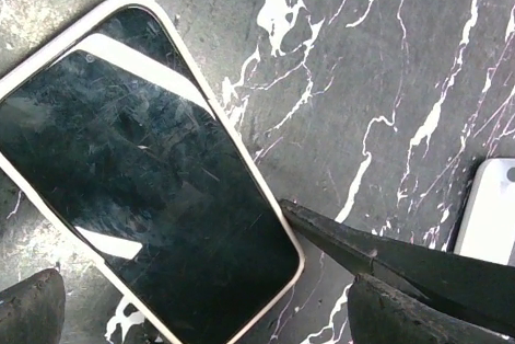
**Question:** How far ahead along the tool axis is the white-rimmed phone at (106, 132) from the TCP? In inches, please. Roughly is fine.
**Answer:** 2 in forward.

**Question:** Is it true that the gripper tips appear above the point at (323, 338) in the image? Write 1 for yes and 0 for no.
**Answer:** 1.

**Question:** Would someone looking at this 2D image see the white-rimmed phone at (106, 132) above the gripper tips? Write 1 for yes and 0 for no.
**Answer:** 1.

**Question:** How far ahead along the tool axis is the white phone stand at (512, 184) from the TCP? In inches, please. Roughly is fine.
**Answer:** 6 in forward.

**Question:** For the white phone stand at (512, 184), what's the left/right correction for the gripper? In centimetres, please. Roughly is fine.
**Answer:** Just about 20 cm to the right.

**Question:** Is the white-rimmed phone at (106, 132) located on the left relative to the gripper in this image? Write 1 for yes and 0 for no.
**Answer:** 1

